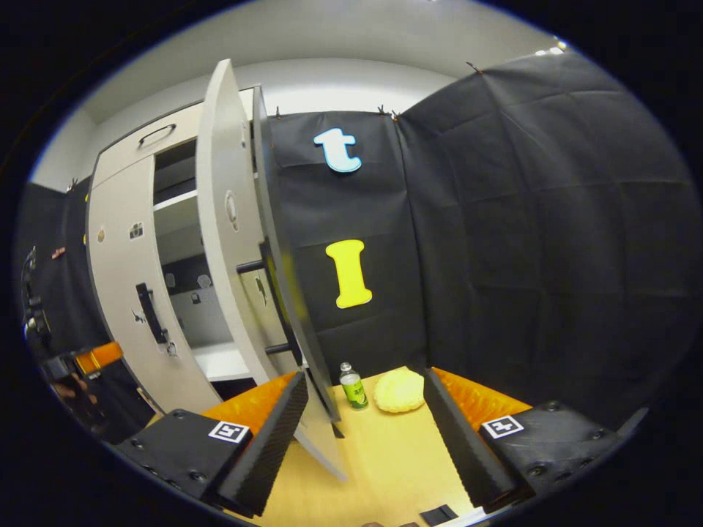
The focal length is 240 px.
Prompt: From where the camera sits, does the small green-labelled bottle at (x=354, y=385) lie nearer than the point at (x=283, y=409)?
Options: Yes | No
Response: No

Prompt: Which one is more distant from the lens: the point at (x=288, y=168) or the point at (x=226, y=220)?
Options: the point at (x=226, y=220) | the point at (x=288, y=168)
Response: the point at (x=288, y=168)

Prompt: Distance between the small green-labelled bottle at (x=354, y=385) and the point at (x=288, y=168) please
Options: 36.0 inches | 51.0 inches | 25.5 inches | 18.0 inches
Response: 36.0 inches

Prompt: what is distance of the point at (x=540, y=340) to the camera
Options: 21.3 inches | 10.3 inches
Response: 21.3 inches

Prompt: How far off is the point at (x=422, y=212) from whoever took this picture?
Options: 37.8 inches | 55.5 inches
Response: 37.8 inches

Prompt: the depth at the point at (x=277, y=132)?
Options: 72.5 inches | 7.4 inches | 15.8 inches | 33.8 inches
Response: 33.8 inches

